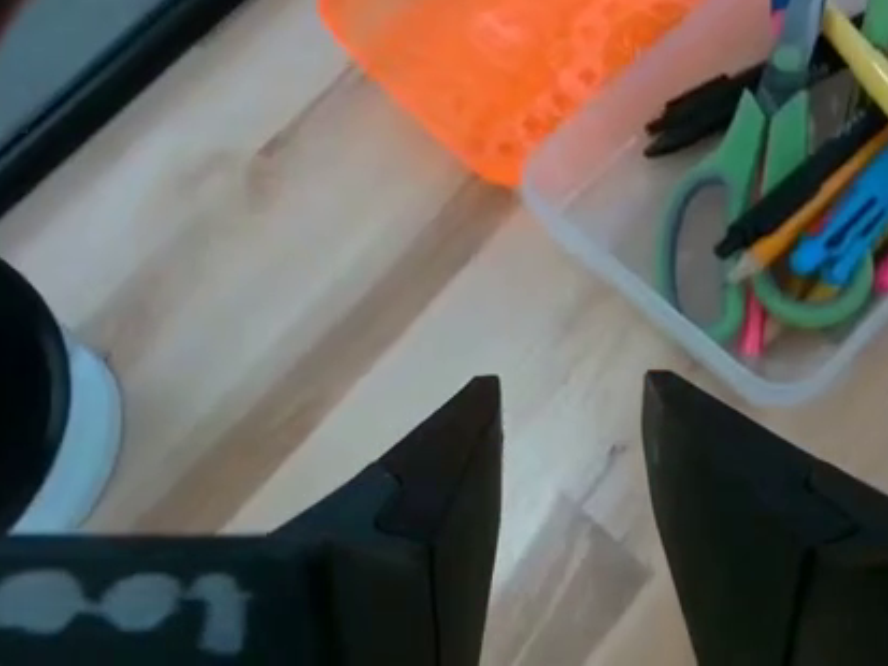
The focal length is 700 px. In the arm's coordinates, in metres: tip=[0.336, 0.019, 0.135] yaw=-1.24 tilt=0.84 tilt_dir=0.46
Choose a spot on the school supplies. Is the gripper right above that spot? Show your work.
School supplies: pixel (854, 132)
Spot straight below the gripper: (610, 539)
Offset right in the image ≈ 0.095 m
Offset up in the image ≈ 0.125 m
Image right, in the arm's axes = (cos(yaw), sin(yaw)) = (cos(-1.24), sin(-1.24)) = (0.325, -0.946)
Image up, in the arm's axes = (-sin(yaw), cos(yaw)) = (0.946, 0.325)
Move = offset right × image right + offset up × image up = 0.095 × (0.325, -0.946) + 0.125 × (0.946, 0.325) = (0.149, -0.049) m
Goal = tip + move = (0.336, 0.019) + (0.149, -0.049) = (0.485, -0.030) m
Distance to move = √(0.149² + (-0.049)²) = 0.157 m
Lined up (within 0.02 m)? 0.157 ≥ 0.02, so no
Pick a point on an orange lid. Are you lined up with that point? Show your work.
Orange lid: pixel (545, 13)
Spot straight below the gripper: (610, 539)
Offset right in the image ≈ -0.015 m
Offset up in the image ≈ 0.242 m
Image right, in the arm's axes = (cos(yaw), sin(yaw)) = (cos(-1.24), sin(-1.24)) = (0.325, -0.946)
Image up, in the arm's axes = (-sin(yaw), cos(yaw)) = (0.946, 0.325)
Move = offset right × image right + offset up × image up = -0.015 × (0.325, -0.946) + 0.242 × (0.946, 0.325) = (0.224, 0.093) m
Goal = tip + move = (0.336, 0.019) + (0.224, 0.093) = (0.560, 0.112) m
Distance to move = √(0.224² + 0.093²) = 0.243 m
Lined up (within 0.02 m)? 0.243 ≥ 0.02, so no
